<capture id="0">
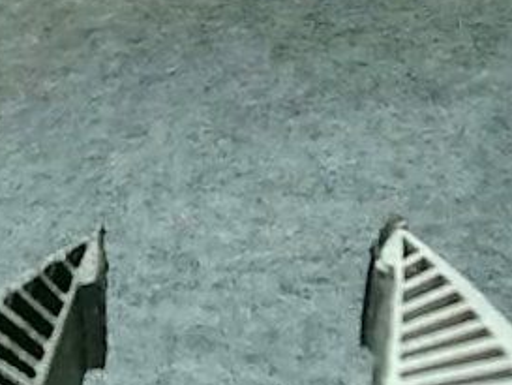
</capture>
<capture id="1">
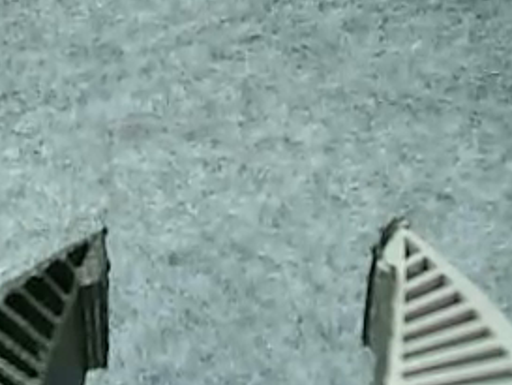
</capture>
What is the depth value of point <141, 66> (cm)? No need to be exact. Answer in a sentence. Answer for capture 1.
The z-distance from the camera to point <141, 66> is 20cm.
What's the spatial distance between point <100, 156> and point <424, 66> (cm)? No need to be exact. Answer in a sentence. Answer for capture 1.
Going straight from point <100, 156> to point <424, 66> covers 8cm.
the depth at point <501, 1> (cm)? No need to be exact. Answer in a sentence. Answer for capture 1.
The image puts point <501, 1> at a depth of 19cm.
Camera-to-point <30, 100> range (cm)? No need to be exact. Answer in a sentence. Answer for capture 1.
The depth of point <30, 100> is 21cm.
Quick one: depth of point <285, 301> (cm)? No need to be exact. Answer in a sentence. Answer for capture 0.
Point <285, 301> appears at a camera distance of 22cm.
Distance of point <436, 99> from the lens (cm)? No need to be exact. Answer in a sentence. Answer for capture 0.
The z-distance from the camera to point <436, 99> is 26cm.
